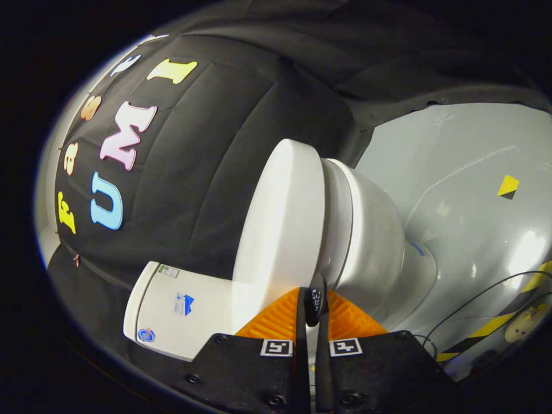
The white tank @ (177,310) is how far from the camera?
~30.3 cm

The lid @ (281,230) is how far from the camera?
~12.6 cm

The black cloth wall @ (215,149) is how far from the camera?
~66.8 cm

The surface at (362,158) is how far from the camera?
~65.7 cm

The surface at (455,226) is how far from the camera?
~21.9 cm

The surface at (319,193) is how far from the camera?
~13.5 cm

